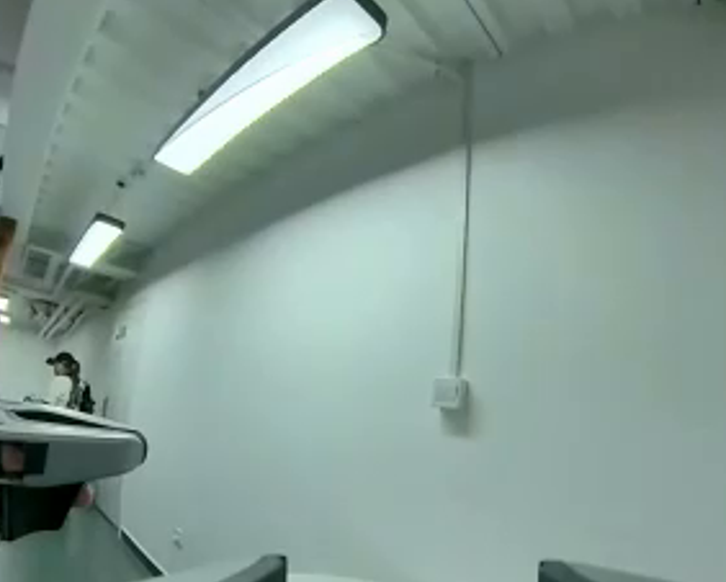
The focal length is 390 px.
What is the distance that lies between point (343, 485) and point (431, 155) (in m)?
1.256

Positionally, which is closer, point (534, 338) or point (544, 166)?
point (534, 338)

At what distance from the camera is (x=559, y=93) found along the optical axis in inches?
46.35

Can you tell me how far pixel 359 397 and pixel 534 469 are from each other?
2.127ft

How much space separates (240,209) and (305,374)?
1.366 metres

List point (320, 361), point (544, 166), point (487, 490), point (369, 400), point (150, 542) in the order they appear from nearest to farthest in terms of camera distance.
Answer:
point (487, 490) < point (544, 166) < point (369, 400) < point (320, 361) < point (150, 542)

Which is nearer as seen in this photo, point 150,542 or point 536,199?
point 536,199

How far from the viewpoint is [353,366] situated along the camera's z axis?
1.376 meters

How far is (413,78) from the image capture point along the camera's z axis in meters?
1.666

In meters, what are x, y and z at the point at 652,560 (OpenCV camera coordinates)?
(0.632, 0.561, 0.578)

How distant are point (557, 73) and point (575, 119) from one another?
24.5 centimetres

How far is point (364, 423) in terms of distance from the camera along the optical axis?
125.4cm

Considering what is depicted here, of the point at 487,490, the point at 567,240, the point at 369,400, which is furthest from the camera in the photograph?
the point at 369,400

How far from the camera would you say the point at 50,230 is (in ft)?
10.961

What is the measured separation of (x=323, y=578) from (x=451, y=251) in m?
1.099

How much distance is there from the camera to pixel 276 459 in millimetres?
1501

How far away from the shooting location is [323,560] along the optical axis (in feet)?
3.844

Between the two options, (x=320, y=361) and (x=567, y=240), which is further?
(x=320, y=361)

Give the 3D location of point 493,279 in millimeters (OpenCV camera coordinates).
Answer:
(383, -42, 1120)

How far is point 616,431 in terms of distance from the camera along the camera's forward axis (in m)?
0.747

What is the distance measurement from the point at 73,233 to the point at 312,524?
11.985 ft

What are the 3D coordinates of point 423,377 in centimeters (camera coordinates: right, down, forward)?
(18.6, 26.3, 116.1)

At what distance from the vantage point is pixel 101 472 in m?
0.192
